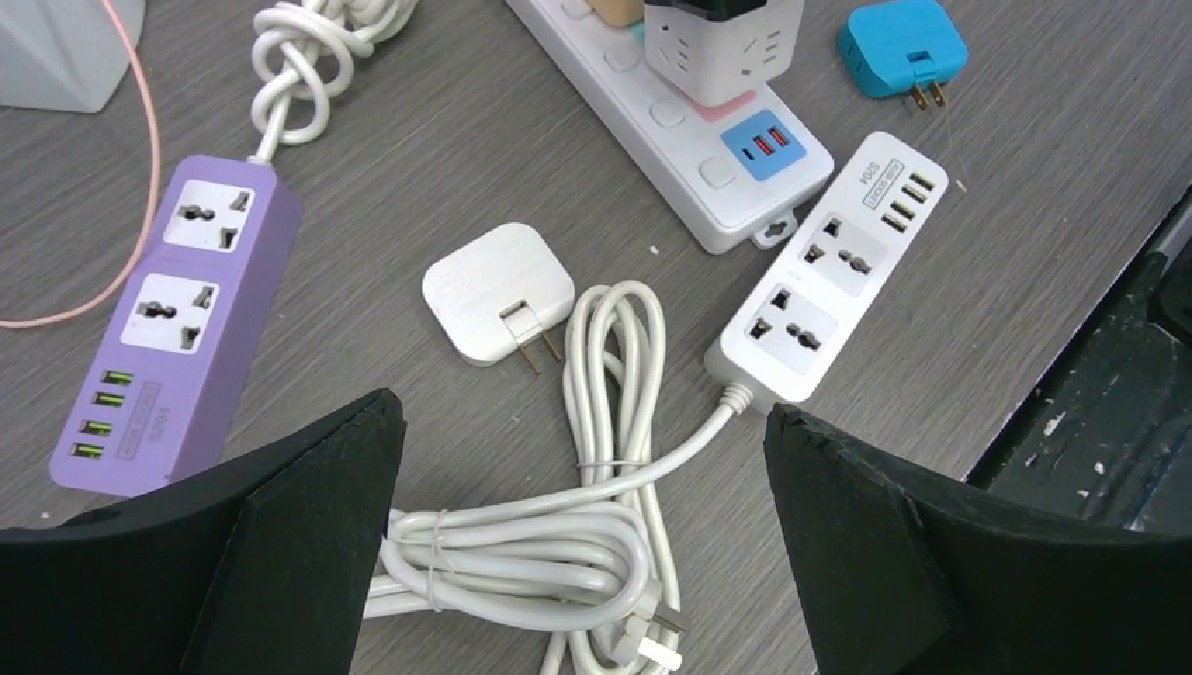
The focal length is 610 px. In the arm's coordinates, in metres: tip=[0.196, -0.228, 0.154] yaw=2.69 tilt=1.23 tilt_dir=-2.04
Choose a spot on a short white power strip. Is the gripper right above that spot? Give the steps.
Short white power strip: at (828, 269)
Spot straight below the gripper: (571, 484)
Error right in the image ≈ 0.122 m
Error up in the image ≈ 0.098 m
Image right, in the arm's axes = (cos(yaw), sin(yaw)) = (cos(2.69), sin(2.69)) = (-0.900, 0.436)
Image up, in the arm's axes = (-sin(yaw), cos(yaw)) = (-0.436, -0.900)
Move = error right × image right + error up × image up = 0.122 × (-0.900, 0.436) + 0.098 × (-0.436, -0.900) = (-0.153, -0.035) m
New position = tip + move = (0.196, -0.228) + (-0.153, -0.035) = (0.043, -0.263) m
Distance to move = √((-0.153)² + (-0.035)²) = 0.157 m
Lined up (within 0.02 m)? 0.157 ≥ 0.02, so no
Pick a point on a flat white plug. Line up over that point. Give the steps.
Flat white plug: at (494, 287)
Spot straight below the gripper: (571, 484)
Error right in the image ≈ -0.038 m
Error up in the image ≈ 0.090 m
Image right, in the arm's axes = (cos(yaw), sin(yaw)) = (cos(2.69), sin(2.69)) = (-0.900, 0.436)
Image up, in the arm's axes = (-sin(yaw), cos(yaw)) = (-0.436, -0.900)
Move = error right × image right + error up × image up = -0.038 × (-0.900, 0.436) + 0.090 × (-0.436, -0.900) = (-0.005, -0.098) m
New position = tip + move = (0.196, -0.228) + (-0.005, -0.098) = (0.191, -0.326) m
Distance to move = √((-0.005)² + (-0.098)²) = 0.098 m
Already lined up (within 0.02 m)? 0.098 ≥ 0.02, so no
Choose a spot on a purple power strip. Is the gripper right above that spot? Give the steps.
Purple power strip: at (183, 325)
Spot straight below the gripper: (571, 484)
Error right in the image ≈ -0.171 m
Error up in the image ≈ 0.062 m
Image right, in the arm's axes = (cos(yaw), sin(yaw)) = (cos(2.69), sin(2.69)) = (-0.900, 0.436)
Image up, in the arm's axes = (-sin(yaw), cos(yaw)) = (-0.436, -0.900)
Move = error right × image right + error up × image up = -0.171 × (-0.900, 0.436) + 0.062 × (-0.436, -0.900) = (0.127, -0.130) m
New position = tip + move = (0.196, -0.228) + (0.127, -0.130) = (0.323, -0.358) m
Distance to move = √(0.127² + (-0.130)²) = 0.182 m
Lined up (within 0.02 m)? 0.182 ≥ 0.02, so no
